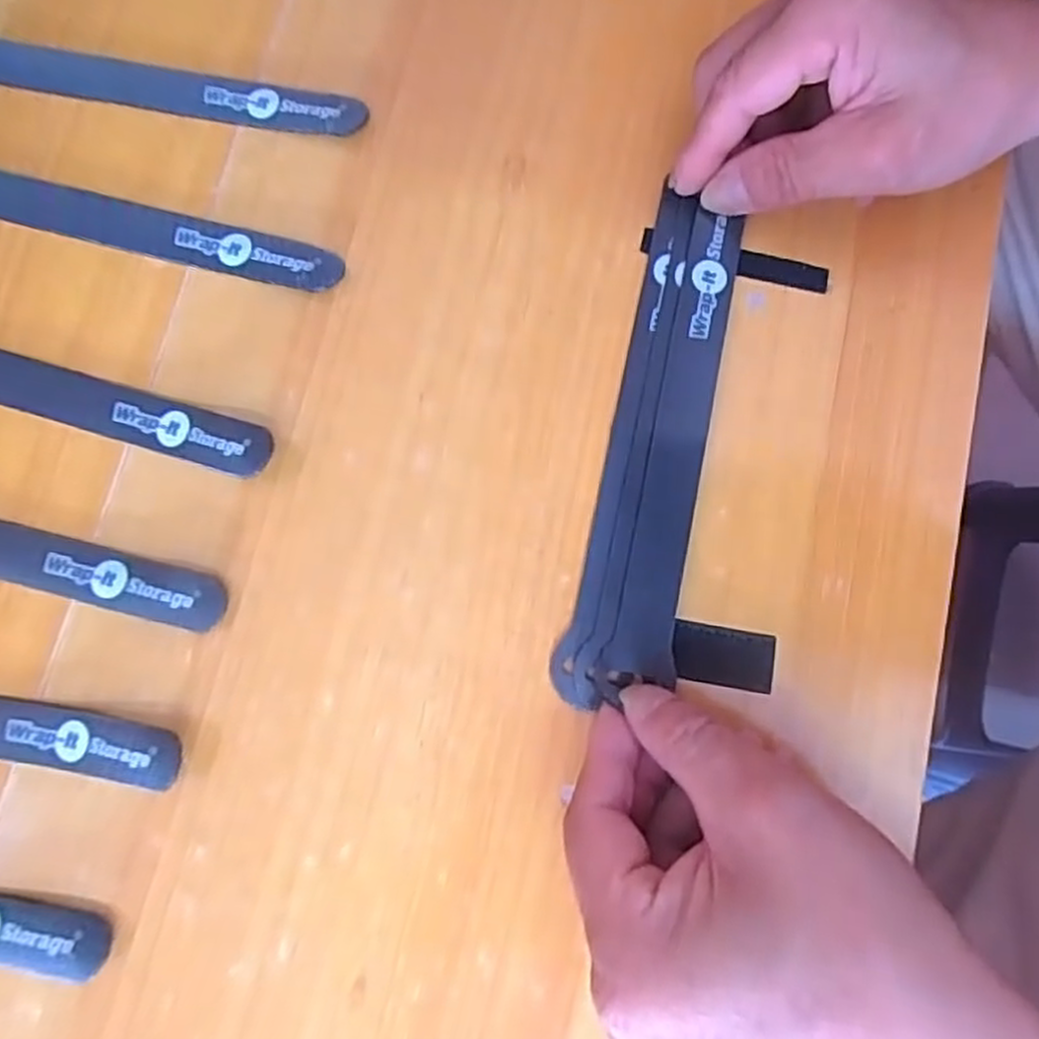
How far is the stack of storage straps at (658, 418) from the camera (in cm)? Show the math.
Opposite edges: (713, 213), (593, 707)
Physical span ~ 18.2 cm
Span in pixels = sqrt((713 - 593)**2 + (707 - 213)**2) = 508 px
Focal length ~ 770 px
Distance = focal length * physical span / span in pixels = 770 * 18.2 / 508 = 27.6 cm
